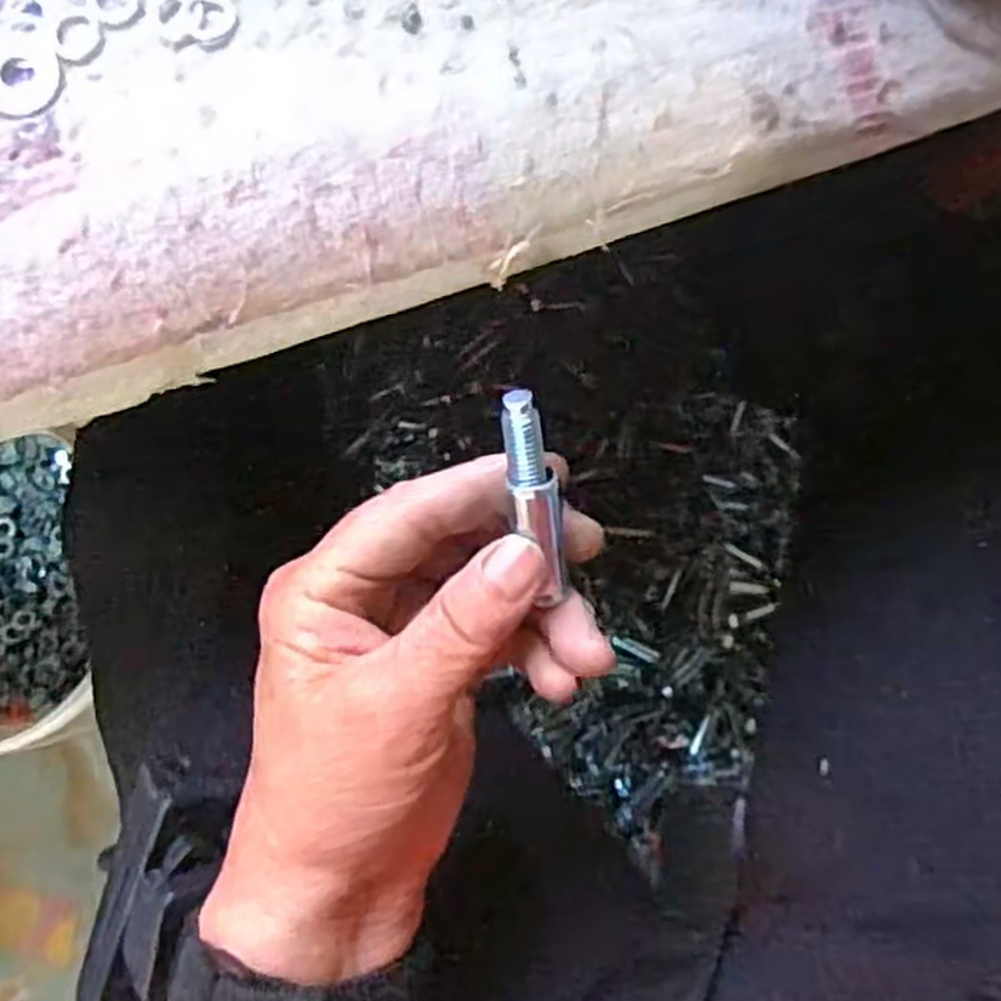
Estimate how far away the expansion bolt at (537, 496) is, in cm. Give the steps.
Opposite edges: (516, 388), (553, 603)
Actual size ≈ 5.5 cm
Size in pixels = √((553 - 516)² + (603 - 388)²) = 218 px
Focal length ≈ 900 px
Distance = focal length × actual size / size in pixels = 900 × 5.5 / 218 = 22.7 cm
